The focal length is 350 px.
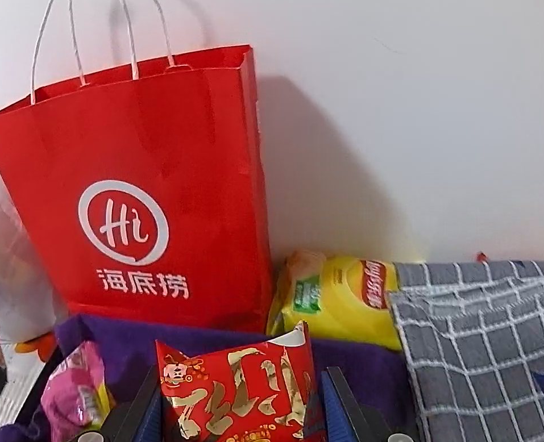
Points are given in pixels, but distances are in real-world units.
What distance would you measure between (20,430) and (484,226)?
21.72 inches

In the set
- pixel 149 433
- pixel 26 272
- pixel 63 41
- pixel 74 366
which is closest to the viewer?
pixel 149 433

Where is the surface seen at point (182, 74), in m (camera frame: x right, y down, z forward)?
(-0.052, -0.091, 0.195)

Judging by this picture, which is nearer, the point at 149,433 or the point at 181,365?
the point at 149,433

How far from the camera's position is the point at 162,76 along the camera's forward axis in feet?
0.645

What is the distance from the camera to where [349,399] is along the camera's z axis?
88 millimetres

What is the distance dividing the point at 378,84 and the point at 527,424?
1.143 ft

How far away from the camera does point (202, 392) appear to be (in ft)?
0.301

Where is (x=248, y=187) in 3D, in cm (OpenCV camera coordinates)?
(-1.6, -2.3, 23.9)

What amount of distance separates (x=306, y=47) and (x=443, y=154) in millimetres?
176

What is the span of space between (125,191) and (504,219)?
1.374ft

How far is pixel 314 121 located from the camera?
0.333m

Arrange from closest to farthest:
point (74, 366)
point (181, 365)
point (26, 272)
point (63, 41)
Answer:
point (181, 365) → point (74, 366) → point (63, 41) → point (26, 272)

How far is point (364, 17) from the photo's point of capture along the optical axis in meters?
0.272

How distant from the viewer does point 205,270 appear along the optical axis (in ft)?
0.939

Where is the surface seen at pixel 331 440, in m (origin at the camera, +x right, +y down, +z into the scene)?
(0.018, 0.062, 0.086)

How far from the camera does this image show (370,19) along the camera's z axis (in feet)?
0.894

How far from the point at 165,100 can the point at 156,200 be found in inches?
3.17

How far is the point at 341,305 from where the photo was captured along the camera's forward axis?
339 mm

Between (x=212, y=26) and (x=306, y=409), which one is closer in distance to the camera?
(x=306, y=409)

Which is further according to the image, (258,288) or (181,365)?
(258,288)

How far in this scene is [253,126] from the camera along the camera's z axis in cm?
24.6

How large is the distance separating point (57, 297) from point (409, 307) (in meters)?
0.391
